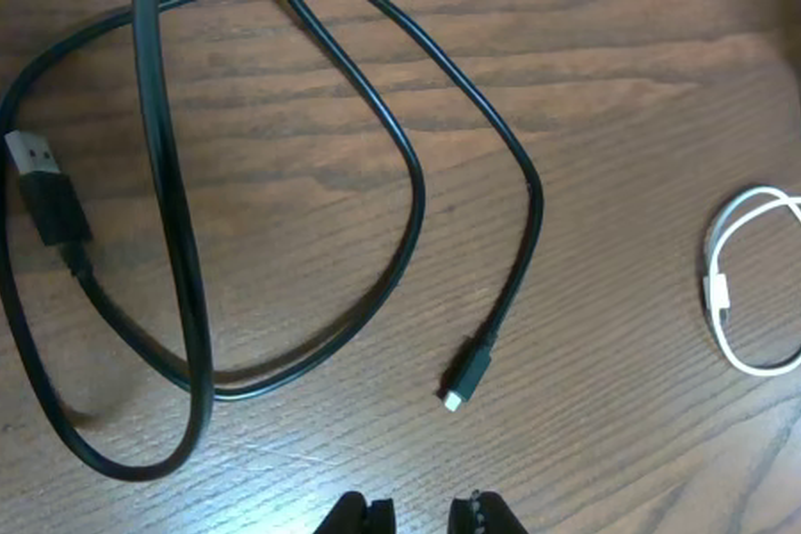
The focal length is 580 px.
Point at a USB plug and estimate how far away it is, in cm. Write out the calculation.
Pixel: (41, 178)
Edge pixels: (23, 132), (68, 241)
Span in the image = √((68 - 23)² + (241 - 132)²) = 118 px
Actual span ≈ 3.3 cm
Distance = focal length × actual span / span in the image = 580 × 3.3 / 118 = 16.2 cm
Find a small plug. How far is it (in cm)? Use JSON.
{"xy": [454, 387], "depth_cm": 22.3}
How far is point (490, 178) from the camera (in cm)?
24.0
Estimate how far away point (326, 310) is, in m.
0.210
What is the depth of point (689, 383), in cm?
28.6
